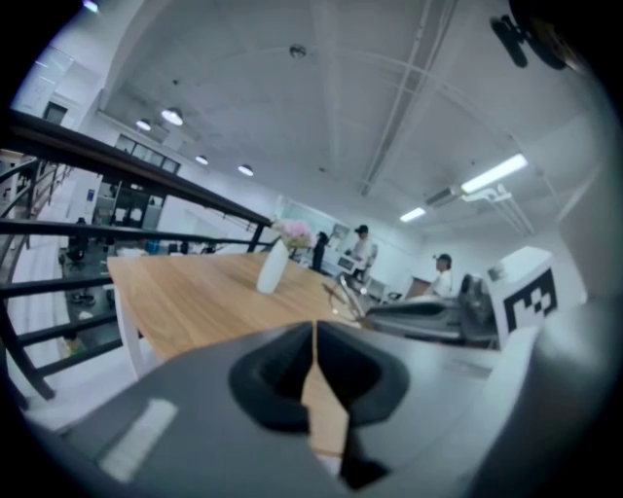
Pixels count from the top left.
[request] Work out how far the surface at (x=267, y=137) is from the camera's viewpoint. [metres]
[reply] The camera is 3.578 m from the surface at (x=267, y=137).
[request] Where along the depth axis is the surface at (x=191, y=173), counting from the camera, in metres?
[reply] The surface at (x=191, y=173) sits about 4.440 m away.
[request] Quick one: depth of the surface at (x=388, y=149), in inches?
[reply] It's 97.2 in away.
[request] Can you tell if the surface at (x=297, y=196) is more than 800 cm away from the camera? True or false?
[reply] false
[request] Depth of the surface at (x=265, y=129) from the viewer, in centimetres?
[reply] The camera is 325.0 cm from the surface at (x=265, y=129).
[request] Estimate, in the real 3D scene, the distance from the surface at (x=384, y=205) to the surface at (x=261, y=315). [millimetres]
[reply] About 5648 mm apart.
